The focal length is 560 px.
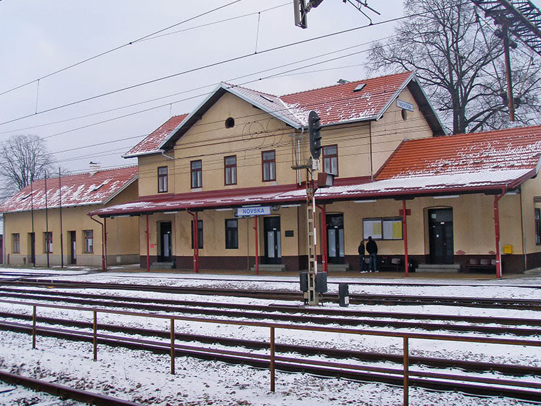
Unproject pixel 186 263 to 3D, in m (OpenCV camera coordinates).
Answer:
(-4.43, 3.17, 29.74)

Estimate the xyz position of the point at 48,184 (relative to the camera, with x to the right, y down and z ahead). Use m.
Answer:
(-17.36, -1.43, 44.29)

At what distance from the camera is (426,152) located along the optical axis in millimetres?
24522

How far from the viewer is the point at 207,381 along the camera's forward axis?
25.7 ft

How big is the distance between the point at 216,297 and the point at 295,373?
369 inches

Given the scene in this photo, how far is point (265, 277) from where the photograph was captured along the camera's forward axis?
22.9 m

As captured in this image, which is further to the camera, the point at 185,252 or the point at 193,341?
the point at 185,252

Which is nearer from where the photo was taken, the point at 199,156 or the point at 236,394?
the point at 236,394

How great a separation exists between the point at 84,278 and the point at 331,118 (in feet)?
45.7

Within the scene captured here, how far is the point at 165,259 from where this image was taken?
105 ft

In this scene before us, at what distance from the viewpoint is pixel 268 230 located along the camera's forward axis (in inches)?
1064

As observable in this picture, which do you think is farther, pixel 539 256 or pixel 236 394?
pixel 539 256

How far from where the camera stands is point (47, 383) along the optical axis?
771cm

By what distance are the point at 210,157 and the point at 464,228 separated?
44.0 feet

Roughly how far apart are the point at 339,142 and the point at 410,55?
1333cm

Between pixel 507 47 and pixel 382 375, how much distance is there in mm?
15101

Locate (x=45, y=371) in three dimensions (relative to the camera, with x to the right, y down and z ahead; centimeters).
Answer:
(-350, 263, 882)

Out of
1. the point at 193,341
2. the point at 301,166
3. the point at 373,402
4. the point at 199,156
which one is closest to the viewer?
the point at 373,402

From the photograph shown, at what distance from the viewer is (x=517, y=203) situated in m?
20.4

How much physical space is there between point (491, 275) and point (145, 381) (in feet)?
50.2

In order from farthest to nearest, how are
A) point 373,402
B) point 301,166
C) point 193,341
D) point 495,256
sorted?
1. point 495,256
2. point 301,166
3. point 193,341
4. point 373,402

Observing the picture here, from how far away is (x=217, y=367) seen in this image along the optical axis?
28.5 feet

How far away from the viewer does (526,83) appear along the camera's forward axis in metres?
31.7
